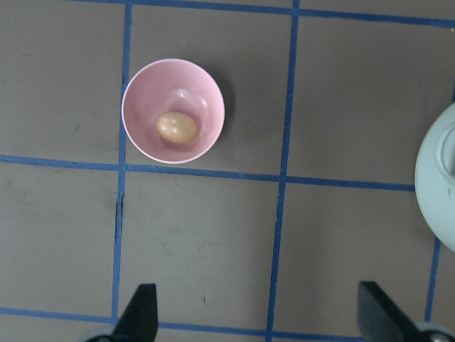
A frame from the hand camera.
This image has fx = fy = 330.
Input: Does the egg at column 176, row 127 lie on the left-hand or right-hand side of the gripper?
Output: left
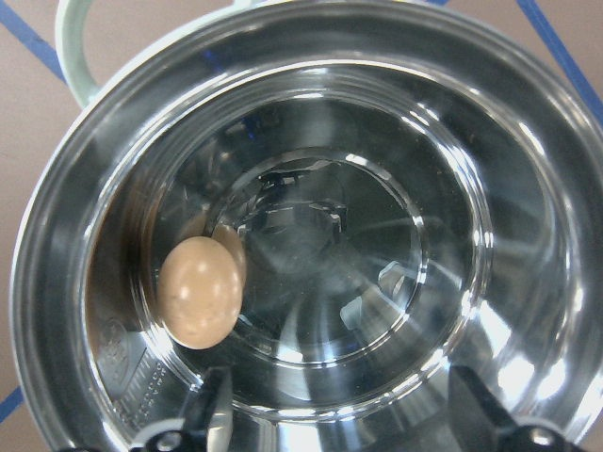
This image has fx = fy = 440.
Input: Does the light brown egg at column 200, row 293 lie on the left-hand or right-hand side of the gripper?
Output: left
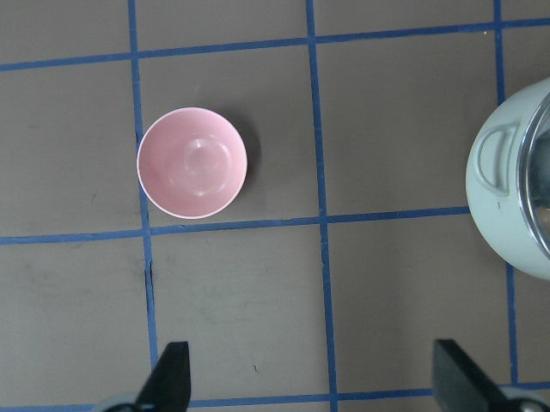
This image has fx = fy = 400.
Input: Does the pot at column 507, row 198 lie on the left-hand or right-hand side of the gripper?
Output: right
